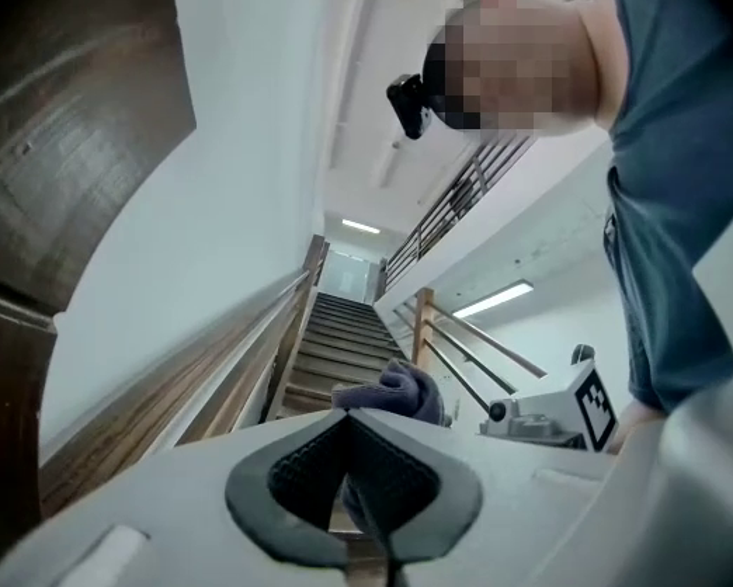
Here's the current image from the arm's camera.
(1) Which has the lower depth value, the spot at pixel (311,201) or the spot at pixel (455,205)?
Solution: The closer one is the spot at pixel (311,201).
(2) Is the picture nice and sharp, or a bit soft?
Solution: It looks a bit soft, with strong wide-angle distortion.
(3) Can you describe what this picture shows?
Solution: A wide-angle view over a gripper's dark jaws shows a staircase with railings, a bundled purple-grey cloth, and a person in a dark blue-green top with a pixelated face leaning in from the right.
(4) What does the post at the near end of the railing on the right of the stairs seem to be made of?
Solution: It looks like wood.
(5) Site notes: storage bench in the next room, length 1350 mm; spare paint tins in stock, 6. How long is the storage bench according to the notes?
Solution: 1350 mm
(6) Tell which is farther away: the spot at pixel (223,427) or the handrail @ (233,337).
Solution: The farther one is the spot at pixel (223,427).
